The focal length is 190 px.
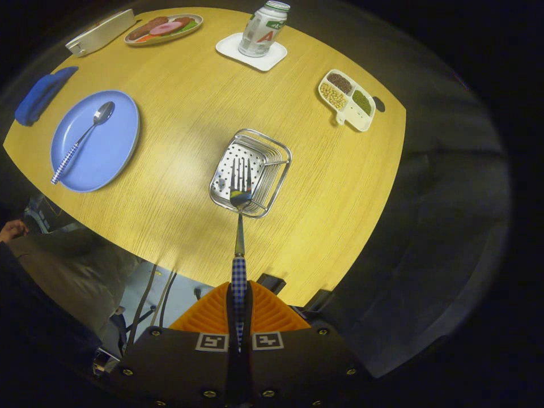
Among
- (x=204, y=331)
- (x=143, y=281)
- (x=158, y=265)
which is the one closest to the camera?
(x=204, y=331)

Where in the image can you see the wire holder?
(250, 172)

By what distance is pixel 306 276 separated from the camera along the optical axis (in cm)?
38.8

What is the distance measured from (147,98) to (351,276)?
641 mm

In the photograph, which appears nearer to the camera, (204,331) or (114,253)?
(204,331)

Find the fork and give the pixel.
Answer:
(240, 226)

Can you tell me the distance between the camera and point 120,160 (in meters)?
0.215

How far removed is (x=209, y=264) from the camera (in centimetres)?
31.2

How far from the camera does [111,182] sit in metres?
0.227

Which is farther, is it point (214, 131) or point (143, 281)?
point (143, 281)

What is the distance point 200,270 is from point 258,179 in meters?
0.217

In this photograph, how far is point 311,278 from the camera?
15.50 inches

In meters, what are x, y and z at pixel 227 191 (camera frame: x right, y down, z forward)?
(-0.071, -0.024, 0.291)

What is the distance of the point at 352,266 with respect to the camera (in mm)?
432

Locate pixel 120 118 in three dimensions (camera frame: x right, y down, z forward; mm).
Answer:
(-249, -177, 206)

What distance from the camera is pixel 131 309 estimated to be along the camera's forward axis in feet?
2.837

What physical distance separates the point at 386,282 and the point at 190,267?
0.453 m

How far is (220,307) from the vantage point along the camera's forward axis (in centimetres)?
9.5

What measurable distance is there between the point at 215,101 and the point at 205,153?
0.115 metres
